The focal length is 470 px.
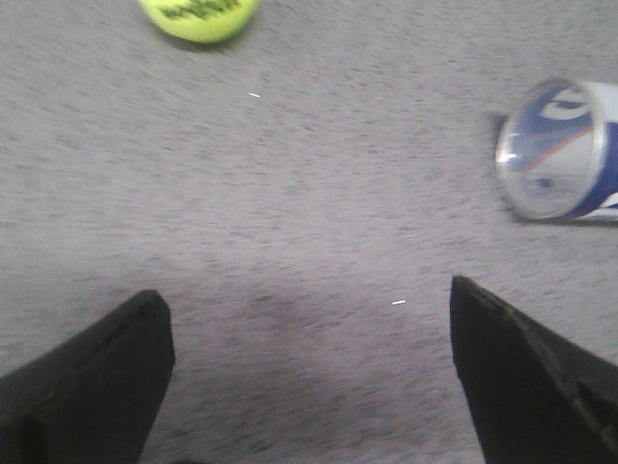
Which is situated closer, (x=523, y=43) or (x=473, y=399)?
(x=473, y=399)

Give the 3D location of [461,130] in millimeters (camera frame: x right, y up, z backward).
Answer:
(95, 50, -299)

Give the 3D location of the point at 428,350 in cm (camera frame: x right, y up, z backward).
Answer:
(5.9, -6.9, -23.6)

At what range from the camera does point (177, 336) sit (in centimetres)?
21.3

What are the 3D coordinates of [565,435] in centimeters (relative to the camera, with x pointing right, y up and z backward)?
(3.7, -3.3, -7.0)

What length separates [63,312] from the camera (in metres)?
0.207

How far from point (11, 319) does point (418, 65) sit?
0.882 feet

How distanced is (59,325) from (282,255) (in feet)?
0.338

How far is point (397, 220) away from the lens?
0.262 m

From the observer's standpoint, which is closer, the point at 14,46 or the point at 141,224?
the point at 141,224

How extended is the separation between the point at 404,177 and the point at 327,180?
0.152ft

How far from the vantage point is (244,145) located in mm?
261

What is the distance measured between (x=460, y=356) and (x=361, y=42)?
251 mm

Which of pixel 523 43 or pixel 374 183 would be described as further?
pixel 523 43

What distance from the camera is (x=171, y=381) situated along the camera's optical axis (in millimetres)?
205

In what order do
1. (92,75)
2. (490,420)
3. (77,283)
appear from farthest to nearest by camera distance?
(92,75) → (77,283) → (490,420)

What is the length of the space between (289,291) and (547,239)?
15.6 centimetres

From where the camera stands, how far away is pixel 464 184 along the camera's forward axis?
0.926ft

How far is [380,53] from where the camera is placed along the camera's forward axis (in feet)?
1.024

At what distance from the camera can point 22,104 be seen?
24.4 centimetres

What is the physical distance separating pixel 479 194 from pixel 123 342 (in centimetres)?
23.9

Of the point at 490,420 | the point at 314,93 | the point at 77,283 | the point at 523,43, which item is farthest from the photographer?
the point at 523,43

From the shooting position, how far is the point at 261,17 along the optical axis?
0.304m
